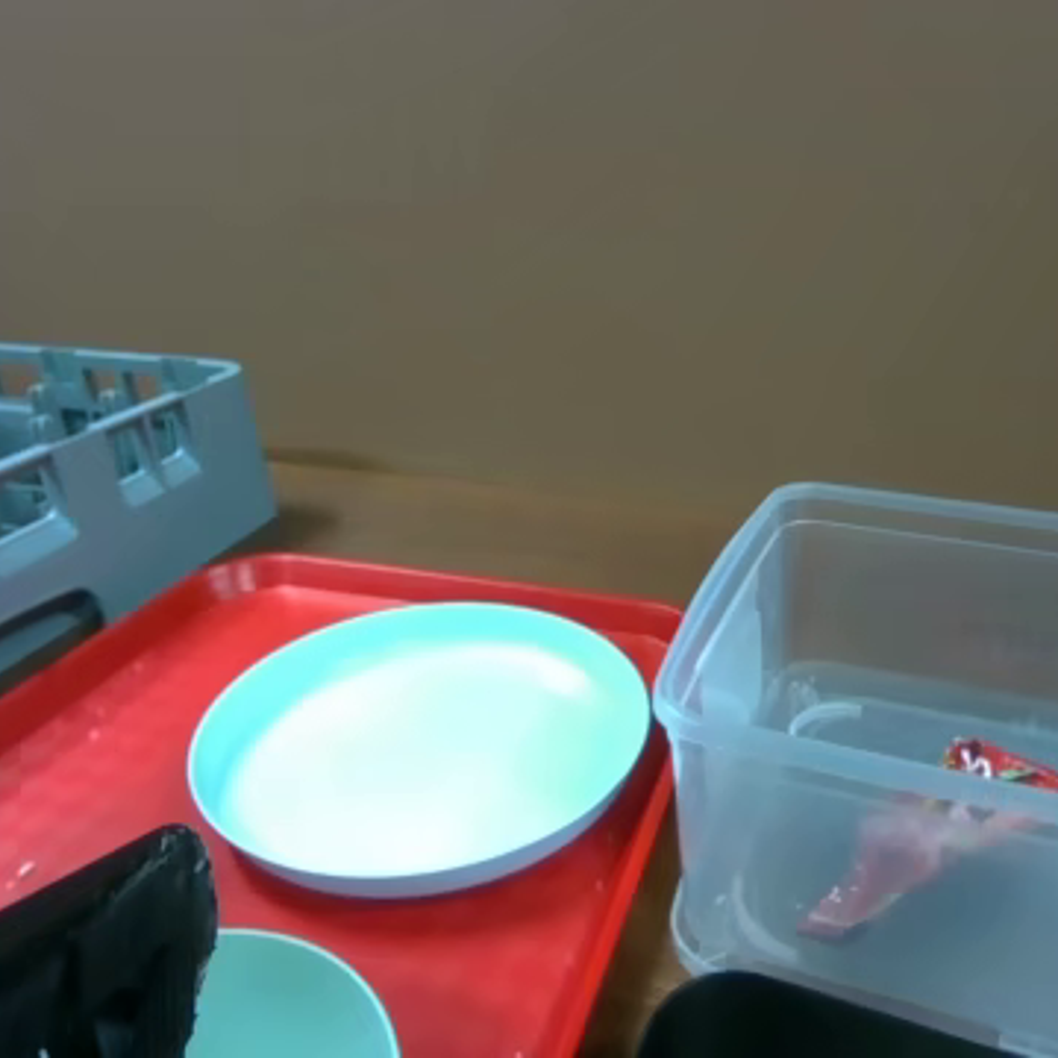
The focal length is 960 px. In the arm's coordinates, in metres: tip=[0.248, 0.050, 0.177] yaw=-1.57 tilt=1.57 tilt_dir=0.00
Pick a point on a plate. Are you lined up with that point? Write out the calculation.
Plate: at (421, 745)
Going straight down, the gripper lands: below the image
Error right in the image ≈ -0.104 m
Error up in the image ≈ 0.255 m
Image right, in the arm's axes = (cos(yaw), sin(yaw)) = (cos(-1.57), sin(-1.57)) = (0.001, -1.000)
Image up, in the arm's axes = (-sin(yaw), cos(yaw)) = (1.000, 0.001)
Move = error right × image right + error up × image up = -0.104 × (0.001, -1.000) + 0.255 × (1.000, 0.001) = (0.255, 0.104) m
New position = tip + move = (0.248, 0.050) + (0.255, 0.104) = (0.503, 0.154) m
Distance to move = √(0.255² + 0.104²) = 0.275 m
Lined up (within 0.02 m)? 0.275 ≥ 0.02, so no
